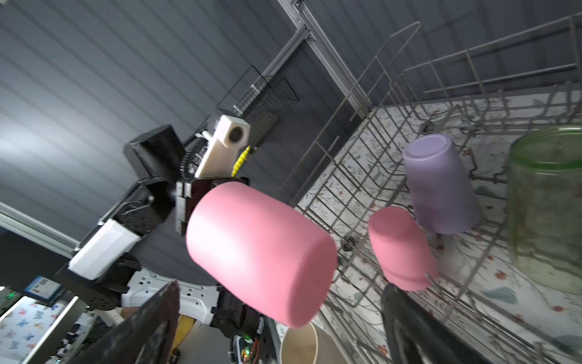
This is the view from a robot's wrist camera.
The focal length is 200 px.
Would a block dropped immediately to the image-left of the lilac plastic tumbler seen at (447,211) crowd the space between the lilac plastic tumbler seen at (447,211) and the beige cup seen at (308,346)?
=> yes
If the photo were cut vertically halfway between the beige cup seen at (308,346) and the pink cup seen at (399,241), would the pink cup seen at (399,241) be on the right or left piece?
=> right
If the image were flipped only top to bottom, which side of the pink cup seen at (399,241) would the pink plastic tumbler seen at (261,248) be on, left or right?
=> left
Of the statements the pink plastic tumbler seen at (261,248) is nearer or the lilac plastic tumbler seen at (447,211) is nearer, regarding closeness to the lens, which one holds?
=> the pink plastic tumbler is nearer
